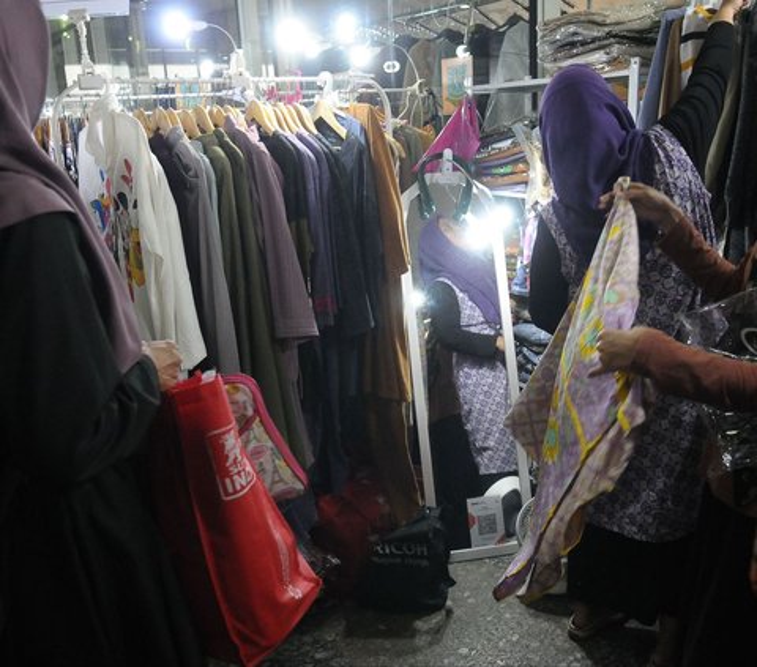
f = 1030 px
What's the depth of the black handbag at [409, 566] in this frame? Answer: 285 centimeters
Does the spot at pixel [114, 301] lie beyond 80 centimeters of the camera? True or false? Answer: True
Range to the spot at pixel [286, 197]? Answer: 268 centimeters
How far away from the viewer does the spot at pixel [707, 552] sit? Answer: 212 centimeters
I'd like the distance from the camera to the spot at pixel [494, 355]. Answer: 307 centimeters
How far is the black handbag at [409, 566] from the spot at pixel [286, 197]? Answer: 107 centimeters
